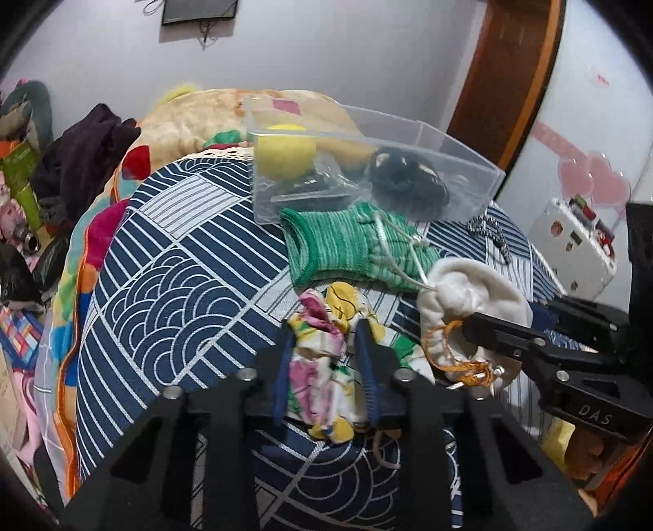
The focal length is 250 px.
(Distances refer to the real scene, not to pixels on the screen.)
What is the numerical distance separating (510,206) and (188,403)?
146.8 centimetres

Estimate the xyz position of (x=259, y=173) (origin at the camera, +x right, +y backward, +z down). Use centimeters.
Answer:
(-4.3, -14.9, -5.8)

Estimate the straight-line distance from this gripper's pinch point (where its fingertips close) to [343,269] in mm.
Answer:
40

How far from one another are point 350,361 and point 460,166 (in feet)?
0.610

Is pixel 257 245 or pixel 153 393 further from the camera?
pixel 257 245

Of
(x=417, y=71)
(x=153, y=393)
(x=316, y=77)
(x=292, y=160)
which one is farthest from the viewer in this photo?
(x=417, y=71)

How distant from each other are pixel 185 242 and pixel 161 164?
44.4cm

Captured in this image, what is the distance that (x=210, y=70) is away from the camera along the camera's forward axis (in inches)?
37.29

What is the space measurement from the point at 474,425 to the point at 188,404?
0.088m

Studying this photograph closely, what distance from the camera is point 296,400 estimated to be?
0.094 metres

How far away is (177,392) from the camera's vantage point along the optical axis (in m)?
0.064

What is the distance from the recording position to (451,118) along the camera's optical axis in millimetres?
1770

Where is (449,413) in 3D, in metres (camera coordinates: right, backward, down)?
(0.039, -0.063, 0.048)

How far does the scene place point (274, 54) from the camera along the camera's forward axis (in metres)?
1.028

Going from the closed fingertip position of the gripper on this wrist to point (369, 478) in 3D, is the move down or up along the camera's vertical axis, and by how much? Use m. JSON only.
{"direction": "down", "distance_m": 0.059}

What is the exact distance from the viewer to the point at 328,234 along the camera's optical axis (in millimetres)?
159

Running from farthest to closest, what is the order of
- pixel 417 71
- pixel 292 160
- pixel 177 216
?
pixel 417 71 → pixel 177 216 → pixel 292 160

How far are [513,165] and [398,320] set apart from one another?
136.8cm

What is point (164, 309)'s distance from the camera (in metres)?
0.118

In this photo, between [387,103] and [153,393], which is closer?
[153,393]

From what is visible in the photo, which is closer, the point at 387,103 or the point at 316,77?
the point at 316,77

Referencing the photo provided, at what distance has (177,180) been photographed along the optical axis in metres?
0.207

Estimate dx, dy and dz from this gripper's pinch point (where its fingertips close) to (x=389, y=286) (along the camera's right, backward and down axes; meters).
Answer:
(0.041, -0.028, -0.020)

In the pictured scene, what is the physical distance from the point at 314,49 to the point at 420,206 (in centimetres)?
150.8

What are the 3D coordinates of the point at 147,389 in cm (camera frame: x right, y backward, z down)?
(-8.7, -8.7, 6.0)

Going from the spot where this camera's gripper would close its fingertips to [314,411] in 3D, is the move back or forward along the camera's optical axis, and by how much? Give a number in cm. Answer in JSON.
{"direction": "back", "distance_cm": 3.9}

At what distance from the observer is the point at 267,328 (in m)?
0.129
